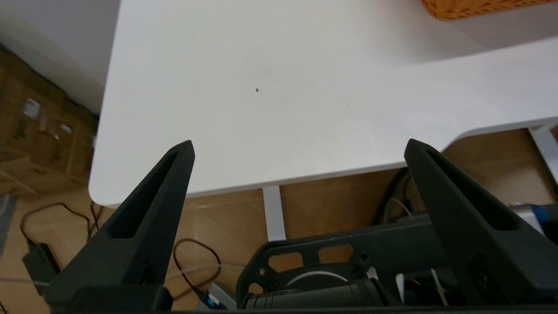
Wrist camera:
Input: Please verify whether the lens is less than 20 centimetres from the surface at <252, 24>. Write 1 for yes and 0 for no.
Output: 0
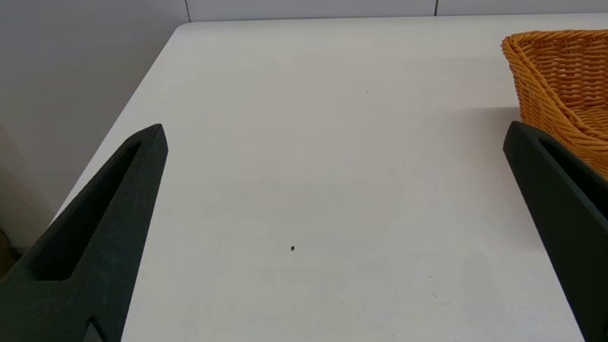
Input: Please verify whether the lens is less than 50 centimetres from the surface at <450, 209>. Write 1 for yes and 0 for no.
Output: 1
